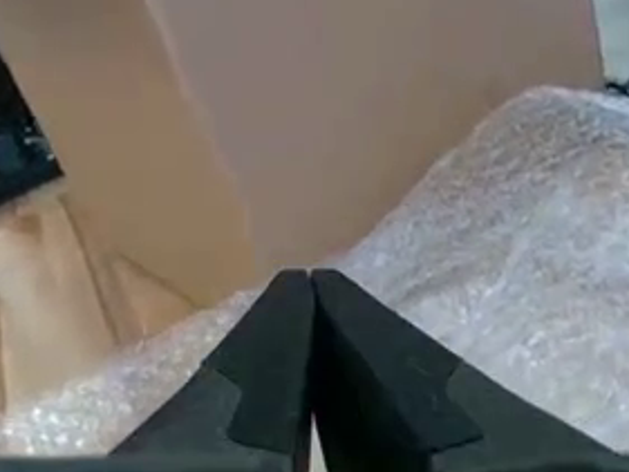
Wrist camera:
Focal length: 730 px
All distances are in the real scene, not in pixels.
[request] How far is it from the spot at pixel (388, 153) over to the spot at pixel (133, 155)?
[reply] 4.6 inches
[request] I'd like to know which is nearer the camera: the spot at pixel (397, 392) or the spot at pixel (68, 359).
[reply] the spot at pixel (397, 392)
[request] is the spot at pixel (133, 155) more distant from the lens than the spot at pixel (148, 332)
(Y/N)
[reply] N
[request] Okay, the spot at pixel (1, 14) versus the spot at pixel (254, 130): which one's closer to the camera?
[reply] the spot at pixel (254, 130)
[request] Using depth, how far is the spot at pixel (148, 332) from the spot at pixel (397, 392)?
[reply] 13.3 inches
[request] Report the depth value at the spot at pixel (388, 153).
[reply] 12.6 inches
[request] Find the real distance, not the image one, between the spot at pixel (254, 130) and the spot at pixel (1, 14).
[reply] 6.4 inches
